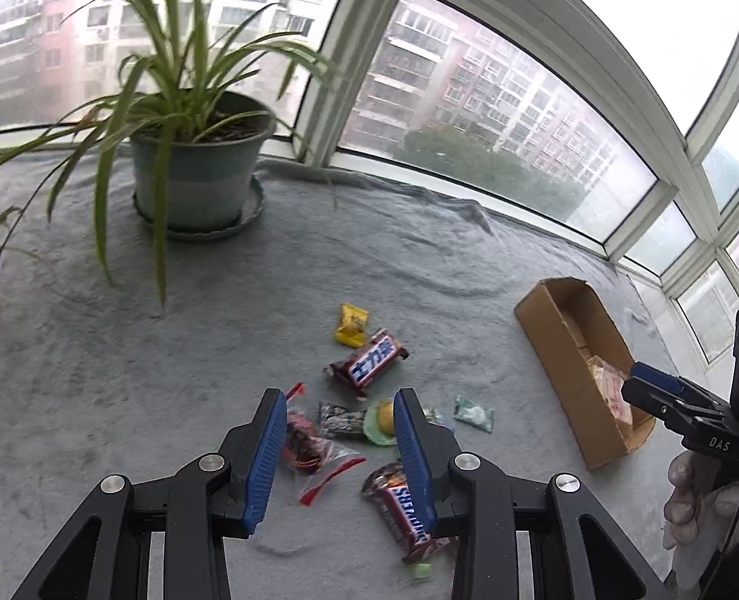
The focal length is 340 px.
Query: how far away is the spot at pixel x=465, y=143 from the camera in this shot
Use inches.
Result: roughly 21.2 inches
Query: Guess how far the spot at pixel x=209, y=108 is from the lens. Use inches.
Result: roughly 9.7 inches
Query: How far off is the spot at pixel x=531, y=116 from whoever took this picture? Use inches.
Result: roughly 19.8 inches
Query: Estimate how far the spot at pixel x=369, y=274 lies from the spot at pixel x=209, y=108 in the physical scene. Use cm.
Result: roughly 24.1 centimeters
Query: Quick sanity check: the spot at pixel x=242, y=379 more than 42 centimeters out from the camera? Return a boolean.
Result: false
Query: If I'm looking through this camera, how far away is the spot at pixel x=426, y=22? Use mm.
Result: roughly 351 millimeters
